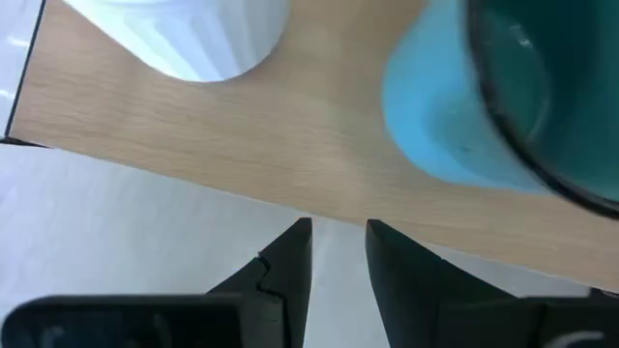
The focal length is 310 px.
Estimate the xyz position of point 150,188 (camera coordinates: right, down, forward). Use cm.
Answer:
(-15.7, 1.1, 30.2)

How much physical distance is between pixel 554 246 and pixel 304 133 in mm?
163

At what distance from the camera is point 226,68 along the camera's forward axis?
13.4 centimetres

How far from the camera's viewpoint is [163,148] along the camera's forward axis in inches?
6.32

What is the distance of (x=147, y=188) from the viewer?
0.302 meters

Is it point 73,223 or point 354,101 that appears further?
point 73,223

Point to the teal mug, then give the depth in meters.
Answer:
[464,115], 0.099 meters

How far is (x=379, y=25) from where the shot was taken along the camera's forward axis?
0.179 meters

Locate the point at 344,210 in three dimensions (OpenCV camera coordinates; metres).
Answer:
(0.018, 0.018, 0.171)

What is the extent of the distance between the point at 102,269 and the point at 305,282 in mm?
300

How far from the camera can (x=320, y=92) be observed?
0.172 metres

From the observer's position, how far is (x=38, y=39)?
153 millimetres

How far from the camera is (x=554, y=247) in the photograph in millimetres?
185

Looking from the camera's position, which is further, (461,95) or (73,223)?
(73,223)

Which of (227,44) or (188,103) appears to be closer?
(227,44)

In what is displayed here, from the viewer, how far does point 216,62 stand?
0.408ft

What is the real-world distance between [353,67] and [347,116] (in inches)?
1.13

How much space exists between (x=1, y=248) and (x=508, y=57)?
430mm
